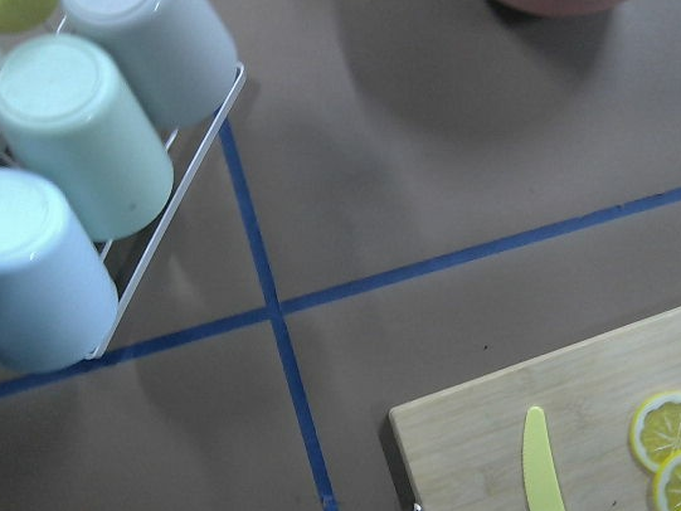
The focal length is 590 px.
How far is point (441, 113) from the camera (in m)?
0.435
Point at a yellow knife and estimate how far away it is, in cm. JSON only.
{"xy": [545, 500], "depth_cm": 38.9}
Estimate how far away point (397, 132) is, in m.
0.431
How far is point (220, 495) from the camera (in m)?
0.391
